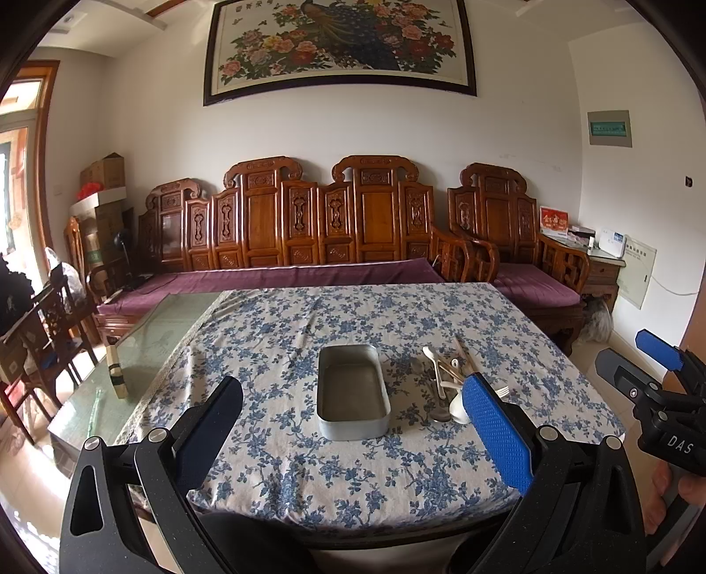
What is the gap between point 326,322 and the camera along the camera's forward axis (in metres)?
0.769

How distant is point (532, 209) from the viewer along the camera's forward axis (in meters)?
1.518

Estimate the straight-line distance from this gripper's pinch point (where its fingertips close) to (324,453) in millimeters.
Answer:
340

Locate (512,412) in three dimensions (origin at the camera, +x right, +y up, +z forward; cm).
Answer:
(5.8, -4.1, 8.0)

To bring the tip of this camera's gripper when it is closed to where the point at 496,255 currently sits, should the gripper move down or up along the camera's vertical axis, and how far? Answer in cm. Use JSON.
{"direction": "up", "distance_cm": 23.2}

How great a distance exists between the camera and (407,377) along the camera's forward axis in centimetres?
55.6

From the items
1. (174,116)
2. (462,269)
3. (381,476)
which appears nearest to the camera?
(381,476)

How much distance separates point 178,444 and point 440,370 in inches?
22.58

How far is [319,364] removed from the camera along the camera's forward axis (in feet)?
1.732

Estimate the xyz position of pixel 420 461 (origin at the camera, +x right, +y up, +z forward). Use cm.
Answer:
(10.9, -25.6, 37.0)

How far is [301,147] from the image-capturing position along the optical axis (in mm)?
1461

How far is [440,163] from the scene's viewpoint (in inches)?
59.14

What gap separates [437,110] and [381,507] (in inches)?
74.68

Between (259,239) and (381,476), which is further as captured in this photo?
(259,239)

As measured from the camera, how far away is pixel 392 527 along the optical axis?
0.286 m

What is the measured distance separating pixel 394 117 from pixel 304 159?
0.620 meters

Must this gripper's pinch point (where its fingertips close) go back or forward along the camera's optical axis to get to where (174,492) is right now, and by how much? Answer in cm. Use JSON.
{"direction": "back", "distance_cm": 8.7}

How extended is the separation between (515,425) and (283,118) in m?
1.818

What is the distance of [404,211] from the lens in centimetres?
155.0

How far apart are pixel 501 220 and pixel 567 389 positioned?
4.611ft

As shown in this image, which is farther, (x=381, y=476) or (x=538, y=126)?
(x=538, y=126)

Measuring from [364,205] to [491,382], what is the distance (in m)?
1.286

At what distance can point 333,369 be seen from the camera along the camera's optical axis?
23.09 inches

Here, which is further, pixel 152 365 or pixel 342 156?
pixel 342 156

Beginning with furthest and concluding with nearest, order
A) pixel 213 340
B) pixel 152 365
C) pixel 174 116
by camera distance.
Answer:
pixel 174 116 > pixel 213 340 > pixel 152 365

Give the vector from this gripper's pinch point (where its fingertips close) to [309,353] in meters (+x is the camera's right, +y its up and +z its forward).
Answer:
(-0.104, -0.093, 0.508)

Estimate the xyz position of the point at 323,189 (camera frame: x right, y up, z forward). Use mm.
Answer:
(-176, 667, 1525)
